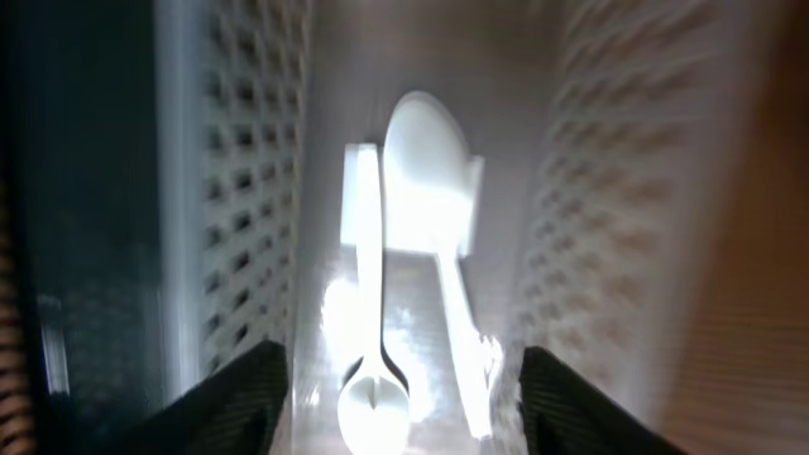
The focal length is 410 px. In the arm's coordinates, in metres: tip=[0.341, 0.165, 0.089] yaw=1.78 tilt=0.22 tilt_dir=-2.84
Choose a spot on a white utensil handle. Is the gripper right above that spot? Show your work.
White utensil handle: at (369, 194)
Spot straight below the gripper: (406, 257)
Error right in the image ≈ -0.017 m
Error up in the image ≈ 0.030 m
Image right, in the arm's axes = (cos(yaw), sin(yaw)) = (cos(1.78), sin(1.78)) = (-0.208, 0.978)
Image up, in the arm's axes = (-sin(yaw), cos(yaw)) = (-0.978, -0.208)
Move = error right * image right + error up * image up = -0.017 * (-0.208, 0.978) + 0.030 * (-0.978, -0.208) = (-0.026, -0.023) m
New position = tip + move = (0.341, 0.165) + (-0.026, -0.023) = (0.315, 0.142) m
Distance to move = sqrt((-0.026)^2 + (-0.023)^2) = 0.035 m
Lined up (within 0.02 m)? 0.035 >= 0.02, so no
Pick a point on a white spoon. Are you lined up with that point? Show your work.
White spoon: at (374, 400)
Spot straight below the gripper: (406, 257)
Error right in the image ≈ -0.016 m
Error up in the image ≈ -0.075 m
Image right, in the arm's axes = (cos(yaw), sin(yaw)) = (cos(1.78), sin(1.78)) = (-0.208, 0.978)
Image up, in the arm's axes = (-sin(yaw), cos(yaw)) = (-0.978, -0.208)
Move = error right * image right + error up * image up = -0.016 * (-0.208, 0.978) + (-0.075) * (-0.978, -0.208) = (0.077, 0.000) m
New position = tip + move = (0.341, 0.165) + (0.077, 0.000) = (0.418, 0.165) m
Distance to move = sqrt(0.077^2 + 0.000^2) = 0.077 m
Lined up (within 0.02 m)? 0.077 >= 0.02, so no
